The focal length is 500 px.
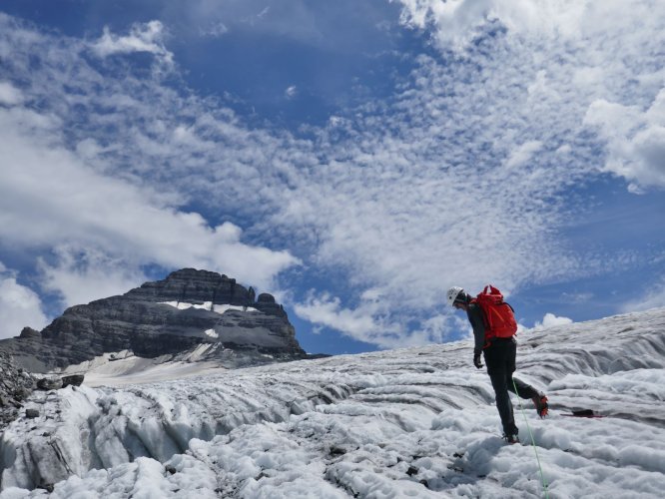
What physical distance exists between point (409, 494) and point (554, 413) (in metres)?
4.17

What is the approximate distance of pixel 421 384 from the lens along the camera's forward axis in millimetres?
15938

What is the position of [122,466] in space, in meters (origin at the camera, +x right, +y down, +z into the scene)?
(-4.27, 4.41, 10.19)

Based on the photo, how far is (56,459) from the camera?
12.4 m

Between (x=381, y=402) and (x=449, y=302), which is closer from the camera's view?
(x=449, y=302)

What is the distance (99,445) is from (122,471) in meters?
4.65

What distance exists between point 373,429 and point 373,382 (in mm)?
7189

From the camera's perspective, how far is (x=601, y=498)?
249 inches

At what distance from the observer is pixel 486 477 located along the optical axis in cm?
756

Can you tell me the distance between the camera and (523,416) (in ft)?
32.1

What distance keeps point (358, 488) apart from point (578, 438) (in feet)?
12.3

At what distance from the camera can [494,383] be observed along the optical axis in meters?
9.05

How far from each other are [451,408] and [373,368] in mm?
11443

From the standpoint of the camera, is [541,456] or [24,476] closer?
[541,456]

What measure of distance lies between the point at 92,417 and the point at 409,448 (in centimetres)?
1116

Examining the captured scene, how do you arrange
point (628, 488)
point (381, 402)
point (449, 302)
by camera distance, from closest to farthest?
point (628, 488), point (449, 302), point (381, 402)

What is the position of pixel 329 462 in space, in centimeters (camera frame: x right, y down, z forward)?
(-6, 386, 909)

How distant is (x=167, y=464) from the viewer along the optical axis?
10141 millimetres

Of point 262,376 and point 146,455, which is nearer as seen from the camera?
point 146,455

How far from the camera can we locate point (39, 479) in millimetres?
11570

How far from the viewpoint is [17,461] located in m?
12.0

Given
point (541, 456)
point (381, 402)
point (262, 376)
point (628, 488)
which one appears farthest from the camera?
point (262, 376)

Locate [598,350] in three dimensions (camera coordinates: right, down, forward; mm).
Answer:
(9436, 3594, 17797)
